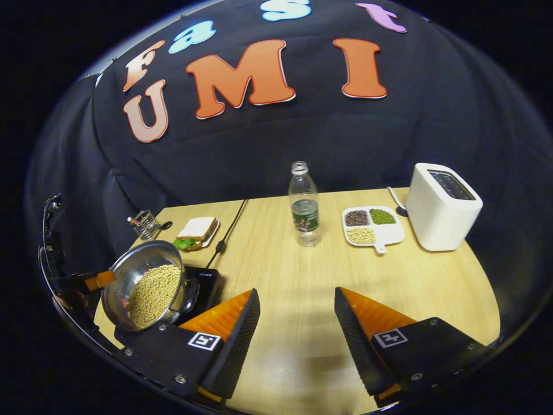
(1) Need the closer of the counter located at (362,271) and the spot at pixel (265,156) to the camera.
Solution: The counter located at (362,271).
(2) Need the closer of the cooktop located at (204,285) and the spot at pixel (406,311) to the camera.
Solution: The spot at pixel (406,311).
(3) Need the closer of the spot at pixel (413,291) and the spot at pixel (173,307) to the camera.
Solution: The spot at pixel (173,307).
